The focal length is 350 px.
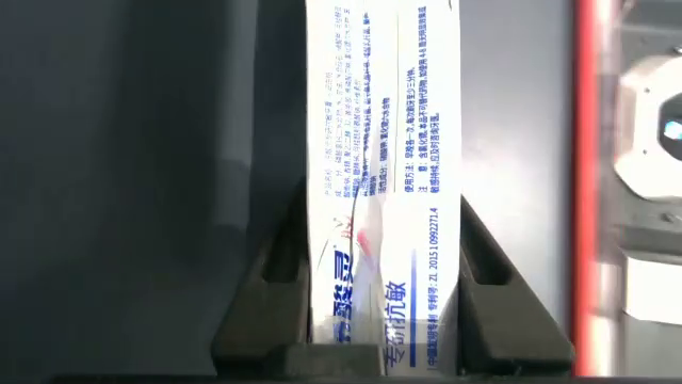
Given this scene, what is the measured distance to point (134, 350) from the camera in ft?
0.44

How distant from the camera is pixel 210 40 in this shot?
149 millimetres

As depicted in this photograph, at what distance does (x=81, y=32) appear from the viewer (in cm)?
14.6

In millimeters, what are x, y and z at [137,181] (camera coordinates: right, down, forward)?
(-82, -6, 140)

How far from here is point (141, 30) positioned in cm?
14.3

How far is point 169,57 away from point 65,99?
4.7 centimetres

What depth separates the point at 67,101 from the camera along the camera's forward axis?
5.68 inches

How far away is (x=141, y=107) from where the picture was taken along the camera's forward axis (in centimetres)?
14.3

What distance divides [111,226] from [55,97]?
6.0 cm

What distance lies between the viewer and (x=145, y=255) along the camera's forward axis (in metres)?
0.14

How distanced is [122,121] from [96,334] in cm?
8.5

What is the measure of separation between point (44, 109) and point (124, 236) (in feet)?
0.21

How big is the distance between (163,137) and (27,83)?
0.06 m

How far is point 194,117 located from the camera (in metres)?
0.15

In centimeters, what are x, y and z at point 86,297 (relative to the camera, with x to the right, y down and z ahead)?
(-9.9, 3.9, 13.5)

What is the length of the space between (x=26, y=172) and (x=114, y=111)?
45mm

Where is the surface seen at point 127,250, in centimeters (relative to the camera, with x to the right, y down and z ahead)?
(-8.5, 2.1, 13.7)

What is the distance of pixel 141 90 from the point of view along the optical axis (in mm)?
143
